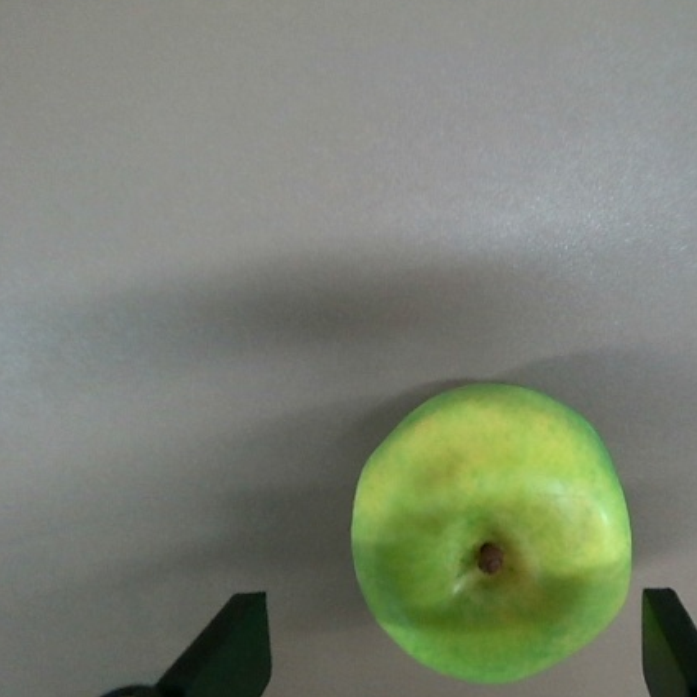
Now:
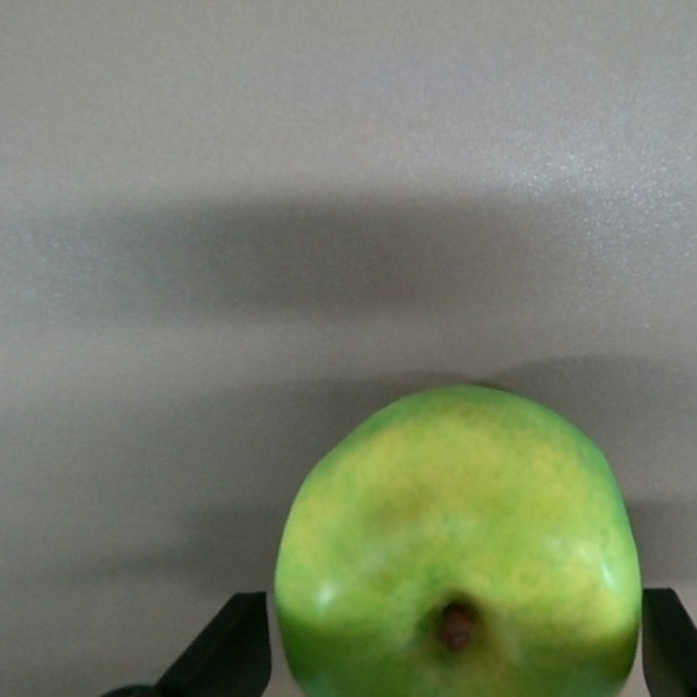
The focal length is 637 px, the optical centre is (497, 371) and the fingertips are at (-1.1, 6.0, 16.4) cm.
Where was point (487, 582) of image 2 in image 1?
[509, 517]
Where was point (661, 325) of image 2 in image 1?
[628, 321]
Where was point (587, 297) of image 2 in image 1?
[565, 306]
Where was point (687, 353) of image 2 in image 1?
[652, 341]
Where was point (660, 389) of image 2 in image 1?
[634, 373]
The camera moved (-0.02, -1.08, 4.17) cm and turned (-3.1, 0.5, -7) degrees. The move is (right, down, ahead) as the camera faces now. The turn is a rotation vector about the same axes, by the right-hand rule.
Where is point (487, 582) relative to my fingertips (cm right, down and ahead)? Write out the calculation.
Same point in image 1: (509, 517)
Lens distortion: small
With the camera's turn undone = (509, 517) rotated by (3.1, -0.5, 7) degrees = (488, 481)
Parallax in y = 481 - 582 = -101 px
Pixels from centre = 481 - 371 = 110 px
Depth = (focal length * move down - pixels from centre * move ahead) / parallax = (637 * (-1.08) - 110 * 4.17) / (-101) = (-687.96 - 458.7) / (-101) = -1146.66 / (-101) = 11.4 cm
Right of the camera = (x - centre x) * depth / focal length = (487 - 497) * 11.4 / 637 = -0.2 cm
Down from the camera = (y - centre y) * depth / focal length = (582 - 371) * 11.4 / 637 = 3.8 cm
From the fingertips = (right, down, depth) - fingertips = (-0.2, 3.8, 11.4) - (-1.1, 6.0, 16.4) = (0.9, -2.2, -5.0) cm
Between the fingers? no
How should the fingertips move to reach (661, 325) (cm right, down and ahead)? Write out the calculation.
Same point in image 1: (628, 321)
Lens distortion: small
With the camera's turn undone = (628, 321) rotated by (3.1, -0.5, 7) degrees = (630, 302)
Parallax in x = 630 - 661 = -31 px
Pixels from centre = 630 - 497 = 133 px
Depth = (focal length * move right - pixels from centre * move ahead) / parallax = (637 * (-0.02) - 133 * 4.17) / (-31) = (-12.74 - 554.61) / (-31) = -567.35 / (-31) = 18.3 cm
Right of the camera = (x - centre x) * depth / focal length = (661 - 497) * 18.3 / 637 = 4.7 cm
Down from the camera = (y - centre y) * depth / focal length = (325 - 371) * 18.3 / 637 = -1.3 cm
From the fingertips = (right, down, depth) - fingertips = (4.7, -1.3, 18.3) - (-1.1, 6.0, 16.4) = (5.8, -7.3, 1.9) cm
Between the fingers? no
